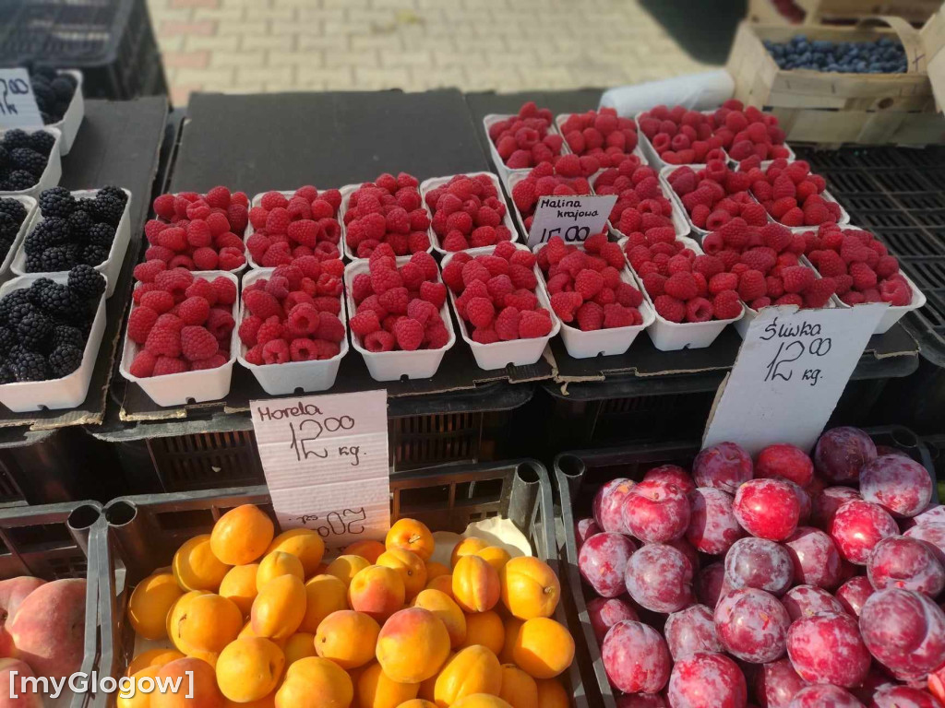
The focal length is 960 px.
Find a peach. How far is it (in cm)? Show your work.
Location: (51, 628)
Edges: (42, 675), (61, 580)
Apparent span = √((61 − 42)² + (675 − 580)²) = 97 px
Real span ≈ 6.9 cm
Distance from the camera = focal length × real span ÷ apparent span = 960 × 6.9 ÷ 97 = 68.3 cm
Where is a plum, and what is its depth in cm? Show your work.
Location: (828, 650)
Edges: (789, 630), (868, 671)
Apparent span = √((868 − 789)² + (671 − 630)²) = 89 px
Real span ≈ 5.8 cm
Distance from the camera = focal length × real span ÷ apparent span = 960 × 5.8 ÷ 89 = 62.6 cm
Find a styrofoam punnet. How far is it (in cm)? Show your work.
Location: (186, 379)
Edges: (154, 401), (238, 278)
Apparent span = √((238 − 154)² + (401 − 278)²) = 149 px
Real span ≈ 10.8 cm
Distance from the camera = focal length × real span ÷ apparent span = 960 × 10.8 ÷ 149 = 69.6 cm
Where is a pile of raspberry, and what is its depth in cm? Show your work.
Location: (762, 266)
Edges: (702, 241), (832, 293)
Apparent span = √((832 − 702)² + (293 − 241)²) = 140 px
Real span ≈ 11.7 cm
Distance from the camera = focal length × real span ÷ apparent span = 960 × 11.7 ÷ 140 = 80.2 cm
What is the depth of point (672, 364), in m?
0.769
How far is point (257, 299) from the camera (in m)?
0.708
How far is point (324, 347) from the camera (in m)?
0.706
